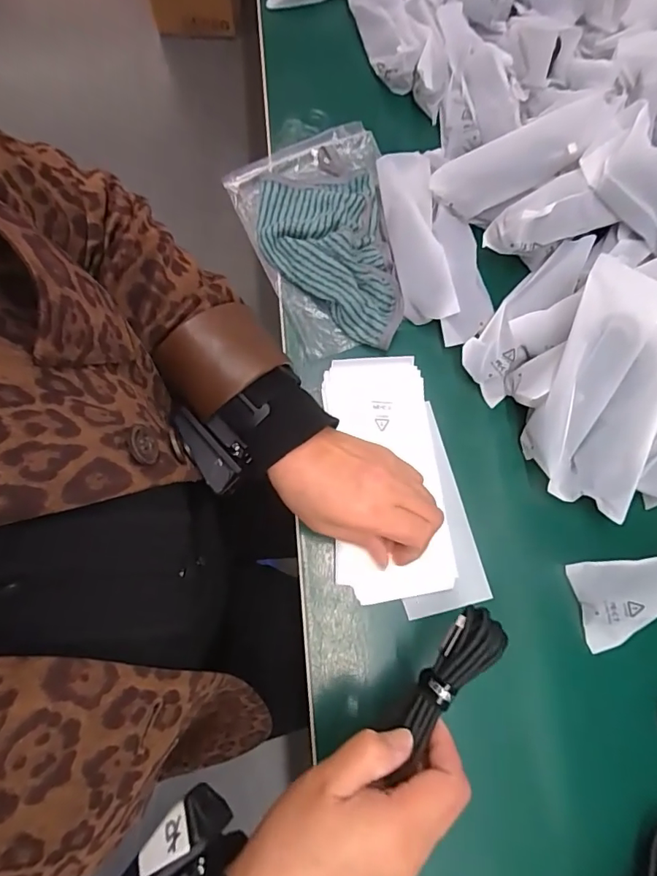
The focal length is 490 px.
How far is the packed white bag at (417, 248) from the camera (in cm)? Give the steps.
Edge pixels: (399, 153), (434, 320)
Physical size ≈ 14.6 cm
Size in pixels = √((434 - 399)² + (320 - 153)²) = 171 px
Depth = focal length × physical size / size in pixels = 490 × 14.6 / 171 = 41.8 cm
